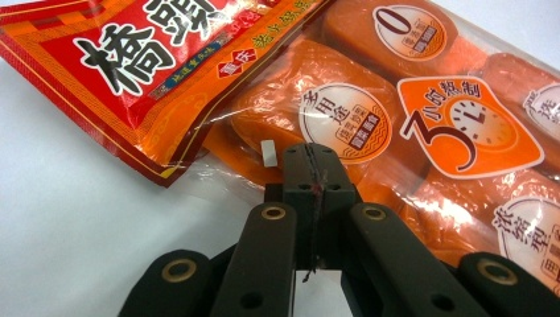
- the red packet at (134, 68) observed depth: 12.1cm
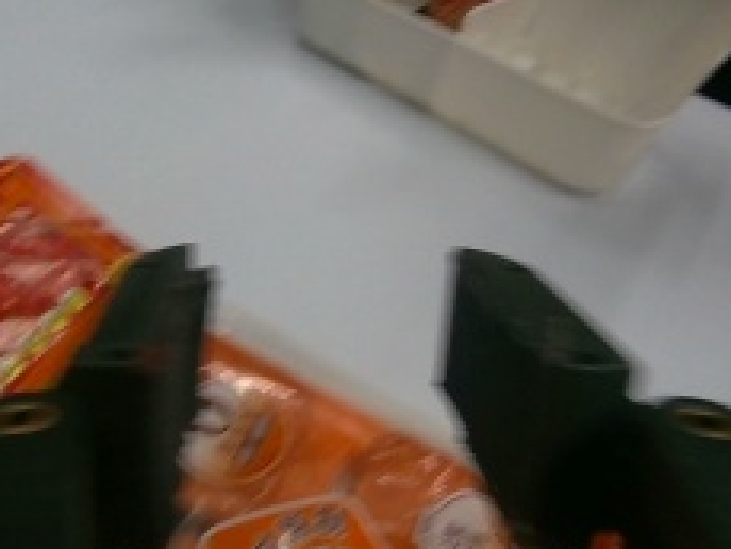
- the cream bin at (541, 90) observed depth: 37.0cm
